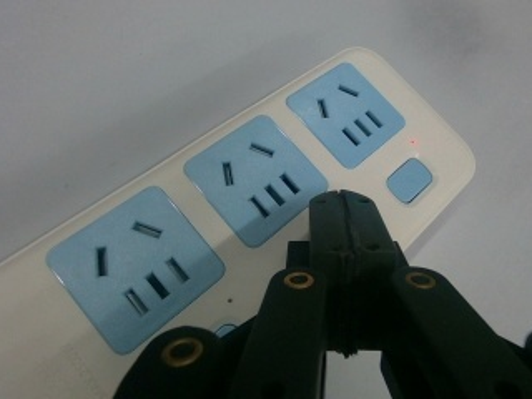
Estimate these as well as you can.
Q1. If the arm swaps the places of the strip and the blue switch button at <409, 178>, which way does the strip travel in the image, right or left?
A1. right

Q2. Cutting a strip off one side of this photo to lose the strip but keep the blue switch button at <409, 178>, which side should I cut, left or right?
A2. left

